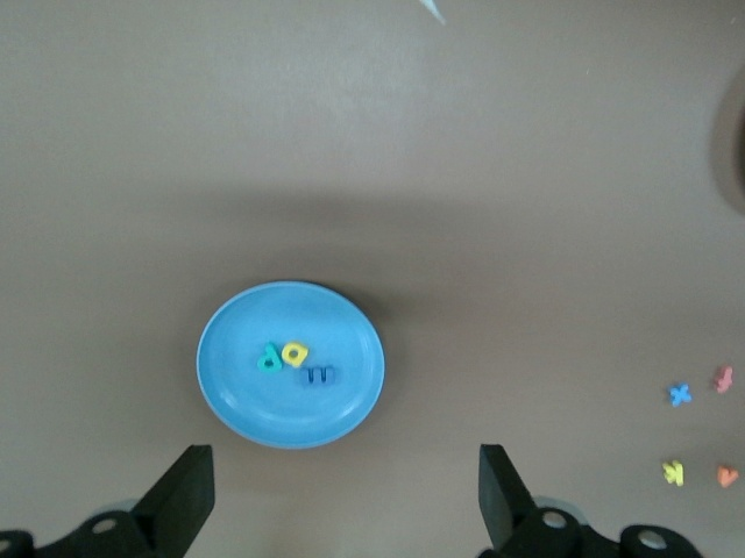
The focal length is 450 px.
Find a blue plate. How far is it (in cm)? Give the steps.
Pixel: (277, 403)
Edge pixels: (197, 365), (383, 365)
Span in the image = 383 - 197 = 186 px
True span ≈ 19.6 cm
Distance from the camera = focal length × true span / span in the image = 450 × 19.6 / 186 = 47.4 cm
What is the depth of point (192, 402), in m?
0.512
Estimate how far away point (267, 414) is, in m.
0.514
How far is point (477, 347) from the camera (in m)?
0.513
